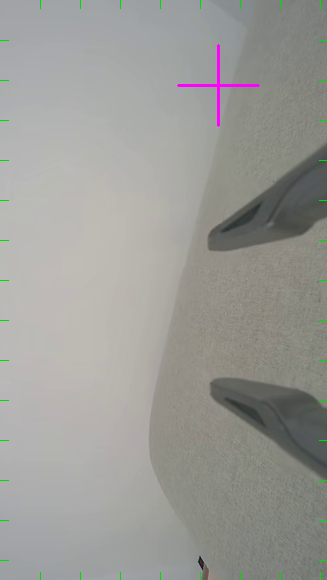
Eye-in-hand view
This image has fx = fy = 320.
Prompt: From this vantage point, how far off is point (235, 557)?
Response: 296 mm from the camera.

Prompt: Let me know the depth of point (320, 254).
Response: About 267 mm from the camera.

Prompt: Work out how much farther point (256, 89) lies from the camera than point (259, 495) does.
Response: It's 96 mm farther away.

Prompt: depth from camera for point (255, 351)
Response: About 310 mm.

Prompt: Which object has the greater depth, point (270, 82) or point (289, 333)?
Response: The farther one is point (270, 82).

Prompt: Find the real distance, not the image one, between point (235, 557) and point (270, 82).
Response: They're about 492 mm apart.

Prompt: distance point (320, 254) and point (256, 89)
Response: It's about 227 mm.

